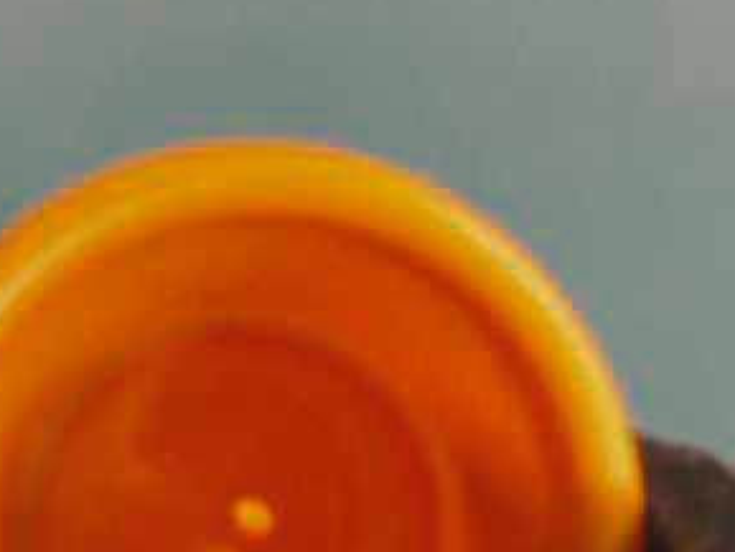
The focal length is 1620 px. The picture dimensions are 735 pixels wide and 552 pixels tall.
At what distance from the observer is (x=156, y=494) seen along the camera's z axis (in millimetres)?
152

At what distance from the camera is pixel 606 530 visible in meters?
0.121

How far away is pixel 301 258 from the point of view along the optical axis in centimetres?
13.2

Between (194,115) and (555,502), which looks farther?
(194,115)

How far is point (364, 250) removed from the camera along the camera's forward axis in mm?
127

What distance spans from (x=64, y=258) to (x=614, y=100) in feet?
0.478

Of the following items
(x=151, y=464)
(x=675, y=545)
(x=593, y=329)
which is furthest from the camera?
(x=593, y=329)

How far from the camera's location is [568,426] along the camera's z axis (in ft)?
0.405

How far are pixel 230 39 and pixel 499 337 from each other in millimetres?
131

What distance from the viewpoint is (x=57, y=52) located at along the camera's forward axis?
9.64 inches

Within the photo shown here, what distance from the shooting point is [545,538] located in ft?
0.418

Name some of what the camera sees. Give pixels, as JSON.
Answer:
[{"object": "orange-yellow cup", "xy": [247, 548]}]

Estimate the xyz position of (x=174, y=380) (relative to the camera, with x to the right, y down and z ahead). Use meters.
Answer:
(-0.018, 0.010, 0.153)

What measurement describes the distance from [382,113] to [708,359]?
0.198ft

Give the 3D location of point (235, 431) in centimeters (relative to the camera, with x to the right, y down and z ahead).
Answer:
(-1.3, 1.5, 15.4)

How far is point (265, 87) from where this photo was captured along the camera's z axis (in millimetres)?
246

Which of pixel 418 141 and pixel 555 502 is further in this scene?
pixel 418 141

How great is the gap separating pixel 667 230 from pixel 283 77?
0.062m
